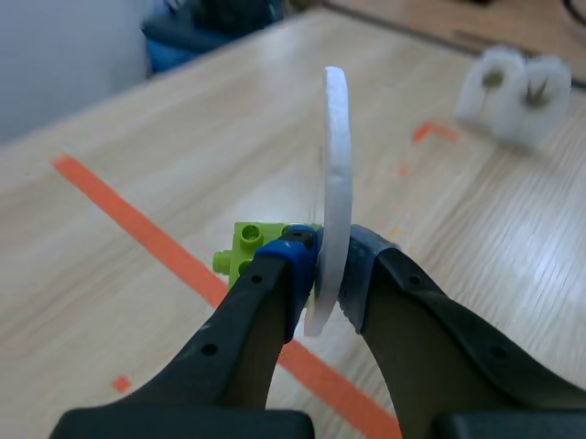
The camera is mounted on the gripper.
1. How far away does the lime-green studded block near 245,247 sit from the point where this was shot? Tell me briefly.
Along the camera's viewing axis, the lime-green studded block near 245,247 is 14.5cm out.
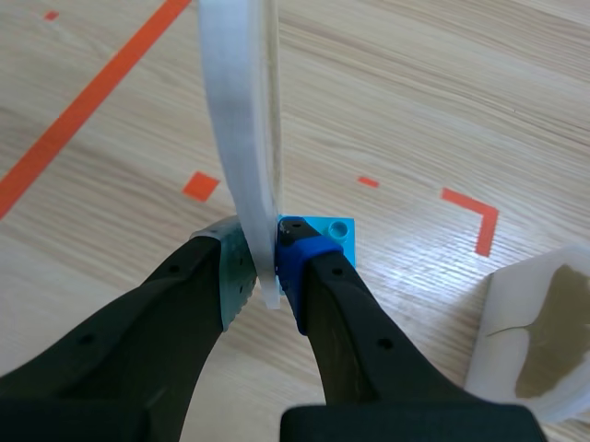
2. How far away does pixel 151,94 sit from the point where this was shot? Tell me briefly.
Along the camera's viewing axis, pixel 151,94 is 28.0cm out.
